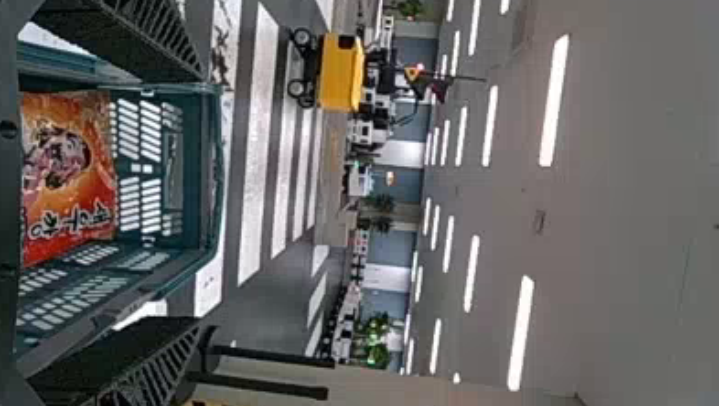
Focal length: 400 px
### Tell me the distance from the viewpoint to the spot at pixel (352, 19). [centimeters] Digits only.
719.0

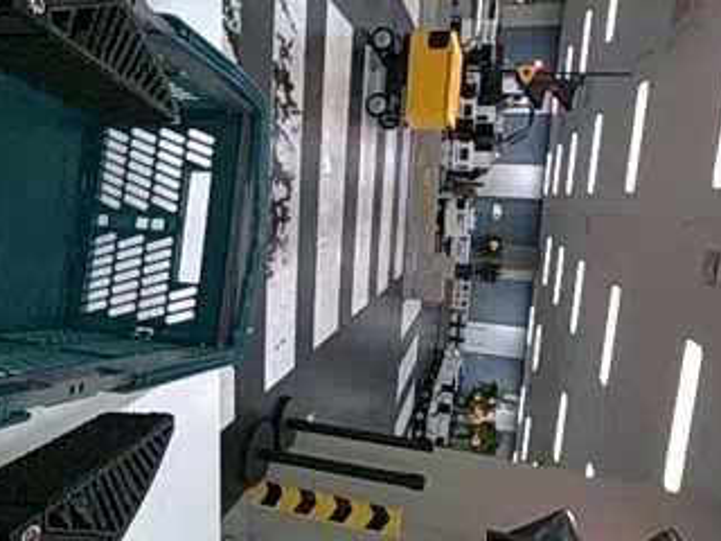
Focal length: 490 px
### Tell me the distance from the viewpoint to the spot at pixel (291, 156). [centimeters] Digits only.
266.5

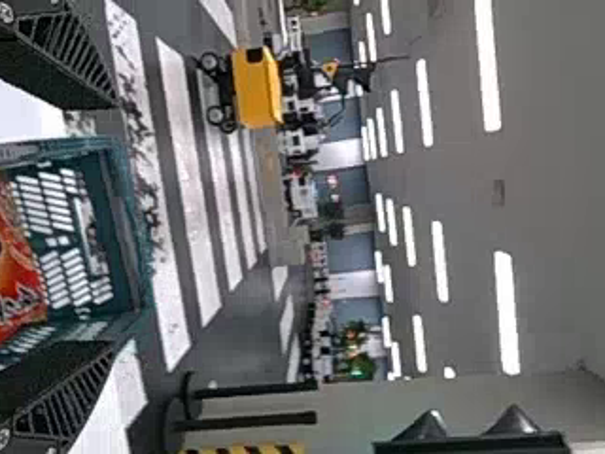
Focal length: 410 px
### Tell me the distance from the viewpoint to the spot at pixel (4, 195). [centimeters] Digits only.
39.6

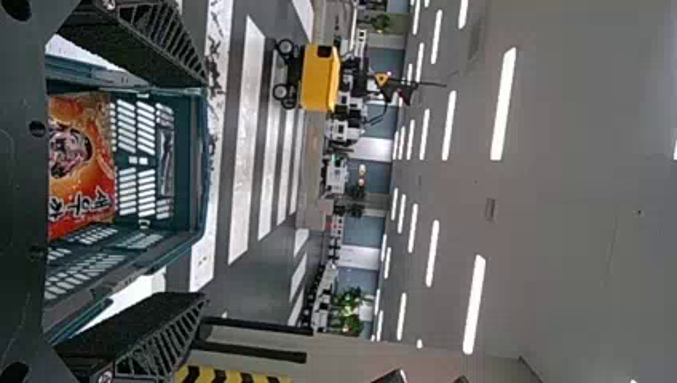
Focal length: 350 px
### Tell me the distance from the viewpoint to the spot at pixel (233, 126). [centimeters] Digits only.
297.0

